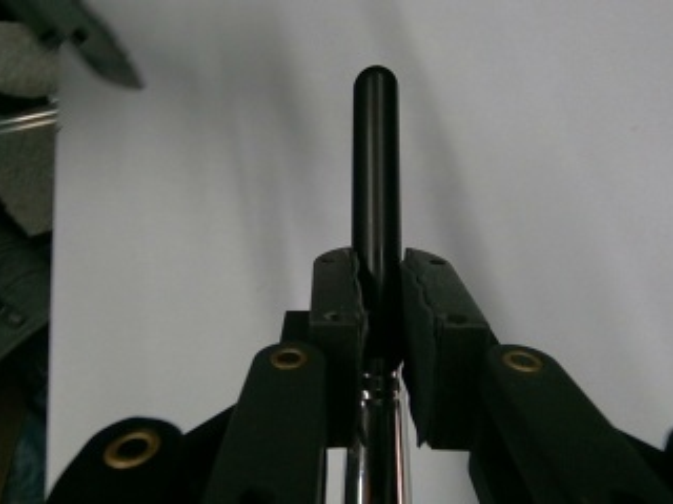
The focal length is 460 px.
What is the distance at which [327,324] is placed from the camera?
0.236ft

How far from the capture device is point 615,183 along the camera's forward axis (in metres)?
0.218

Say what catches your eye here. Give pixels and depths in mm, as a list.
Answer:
- black rod (375, 166): 96 mm

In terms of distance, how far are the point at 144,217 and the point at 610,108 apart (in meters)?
0.246

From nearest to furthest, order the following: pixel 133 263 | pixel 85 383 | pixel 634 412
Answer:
pixel 634 412 → pixel 85 383 → pixel 133 263

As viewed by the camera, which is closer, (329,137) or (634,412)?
(634,412)

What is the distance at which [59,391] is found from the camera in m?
0.196

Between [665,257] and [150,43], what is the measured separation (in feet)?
0.989

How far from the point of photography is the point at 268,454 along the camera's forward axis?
0.163 ft

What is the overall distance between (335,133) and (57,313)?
0.532 feet

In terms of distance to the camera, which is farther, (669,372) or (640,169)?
(640,169)

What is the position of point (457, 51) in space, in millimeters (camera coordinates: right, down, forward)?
(68, -114, 259)

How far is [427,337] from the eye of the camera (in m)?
0.074

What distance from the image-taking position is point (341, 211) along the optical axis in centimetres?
22.2

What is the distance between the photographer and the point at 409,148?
0.235m

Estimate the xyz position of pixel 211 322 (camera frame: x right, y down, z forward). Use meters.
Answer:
(-0.056, 0.032, 0.204)

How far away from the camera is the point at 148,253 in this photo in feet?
0.724

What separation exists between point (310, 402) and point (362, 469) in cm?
3.1
